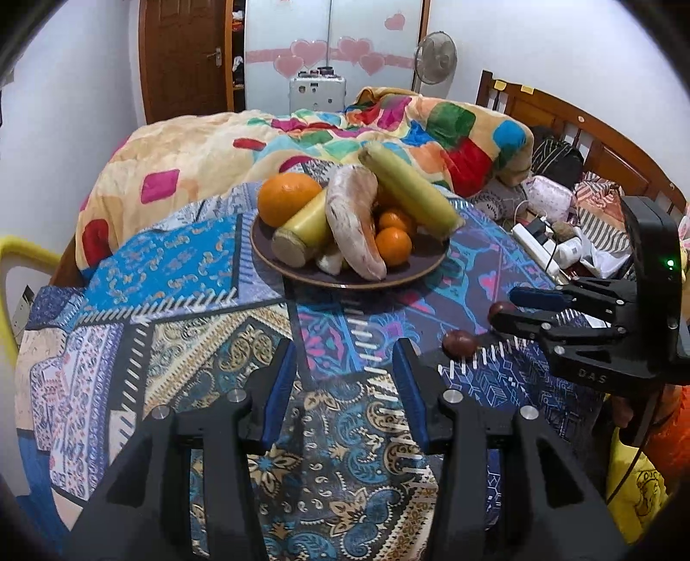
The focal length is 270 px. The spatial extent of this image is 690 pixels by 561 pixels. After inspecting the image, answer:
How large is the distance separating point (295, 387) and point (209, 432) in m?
0.099

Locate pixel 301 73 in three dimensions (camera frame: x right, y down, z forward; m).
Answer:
(-0.301, -1.376, 1.370)

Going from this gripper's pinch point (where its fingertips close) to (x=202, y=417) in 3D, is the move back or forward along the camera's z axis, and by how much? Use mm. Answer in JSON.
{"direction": "back", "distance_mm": 64}

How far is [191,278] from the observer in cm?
21.9

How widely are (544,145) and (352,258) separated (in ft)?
3.960

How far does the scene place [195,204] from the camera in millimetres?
410

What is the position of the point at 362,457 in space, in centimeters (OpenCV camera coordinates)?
(0.9, 10.0, 12.4)

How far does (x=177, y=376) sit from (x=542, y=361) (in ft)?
0.923

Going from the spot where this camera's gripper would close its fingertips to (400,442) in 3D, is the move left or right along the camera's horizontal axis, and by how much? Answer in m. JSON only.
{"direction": "right", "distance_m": 0.032}

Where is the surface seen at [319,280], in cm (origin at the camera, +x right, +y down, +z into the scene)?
(-2.0, 0.1, 20.1)

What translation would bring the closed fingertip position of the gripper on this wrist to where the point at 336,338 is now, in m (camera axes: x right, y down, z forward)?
(-0.006, 0.007, 0.054)

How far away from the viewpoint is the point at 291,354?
109 millimetres

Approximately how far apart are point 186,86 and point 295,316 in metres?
2.674

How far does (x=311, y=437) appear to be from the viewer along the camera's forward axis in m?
0.132

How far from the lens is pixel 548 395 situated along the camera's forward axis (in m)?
0.142

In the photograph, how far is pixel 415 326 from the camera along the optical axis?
192 mm

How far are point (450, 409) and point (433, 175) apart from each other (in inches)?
23.16

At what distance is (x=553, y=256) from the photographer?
0.547 meters

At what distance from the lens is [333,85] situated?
1.354 meters

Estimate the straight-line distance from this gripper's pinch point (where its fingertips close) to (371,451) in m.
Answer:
0.064

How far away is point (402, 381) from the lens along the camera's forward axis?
0.307 ft

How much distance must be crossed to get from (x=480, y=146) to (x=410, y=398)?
680 mm

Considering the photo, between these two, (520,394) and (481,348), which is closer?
(520,394)

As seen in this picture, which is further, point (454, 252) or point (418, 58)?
point (418, 58)

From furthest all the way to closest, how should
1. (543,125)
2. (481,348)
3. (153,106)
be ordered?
(153,106) → (543,125) → (481,348)

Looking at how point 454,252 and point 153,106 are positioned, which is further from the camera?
point 153,106

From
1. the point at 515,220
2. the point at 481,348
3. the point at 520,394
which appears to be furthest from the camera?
the point at 515,220
